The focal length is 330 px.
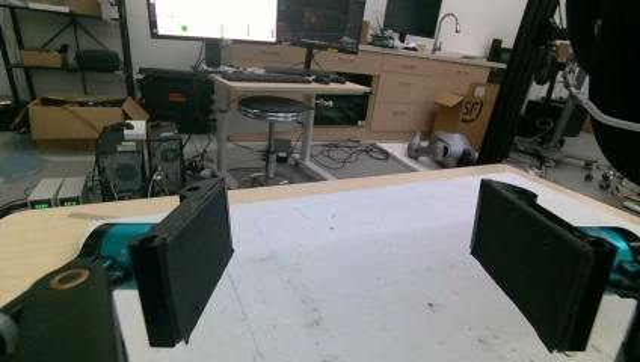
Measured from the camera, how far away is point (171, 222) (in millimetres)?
72

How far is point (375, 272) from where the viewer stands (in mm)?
358

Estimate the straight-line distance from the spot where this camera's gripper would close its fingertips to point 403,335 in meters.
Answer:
0.220

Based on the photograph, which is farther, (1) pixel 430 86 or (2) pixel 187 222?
(1) pixel 430 86

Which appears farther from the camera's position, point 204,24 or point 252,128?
point 252,128

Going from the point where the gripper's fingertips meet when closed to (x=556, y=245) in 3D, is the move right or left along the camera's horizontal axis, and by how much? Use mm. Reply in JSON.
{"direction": "right", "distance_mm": 40}

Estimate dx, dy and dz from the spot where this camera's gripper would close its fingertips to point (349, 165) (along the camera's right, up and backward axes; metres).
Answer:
(0.209, 0.128, -2.359)

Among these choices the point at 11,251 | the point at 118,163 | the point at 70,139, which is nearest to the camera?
the point at 11,251

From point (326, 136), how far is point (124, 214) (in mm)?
2546

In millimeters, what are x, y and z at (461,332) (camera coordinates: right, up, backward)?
(127, -136, -293)

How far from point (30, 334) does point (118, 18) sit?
307.9 cm

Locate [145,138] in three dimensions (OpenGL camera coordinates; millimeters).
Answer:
(-786, 195, -1469)

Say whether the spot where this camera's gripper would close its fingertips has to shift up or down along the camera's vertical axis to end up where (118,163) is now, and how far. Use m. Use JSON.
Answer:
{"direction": "up", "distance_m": 0.079}

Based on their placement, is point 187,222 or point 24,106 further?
point 24,106

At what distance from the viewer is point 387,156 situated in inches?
109.48

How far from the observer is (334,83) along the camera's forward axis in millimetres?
1761

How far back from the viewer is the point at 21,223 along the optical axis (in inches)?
15.55

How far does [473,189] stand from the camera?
61.4 centimetres

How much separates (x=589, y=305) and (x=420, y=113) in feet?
10.808

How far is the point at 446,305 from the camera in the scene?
323 mm

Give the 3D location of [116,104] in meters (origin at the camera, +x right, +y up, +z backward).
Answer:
(-1.437, 0.540, -2.300)

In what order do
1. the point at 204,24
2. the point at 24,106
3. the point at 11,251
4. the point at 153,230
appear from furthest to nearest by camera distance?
the point at 24,106
the point at 204,24
the point at 11,251
the point at 153,230

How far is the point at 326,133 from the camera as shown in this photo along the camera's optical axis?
2902 millimetres

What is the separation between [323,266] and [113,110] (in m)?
2.289

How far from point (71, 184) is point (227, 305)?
158.2cm

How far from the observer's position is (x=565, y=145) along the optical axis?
149.02 inches

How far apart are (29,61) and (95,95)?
1.420ft
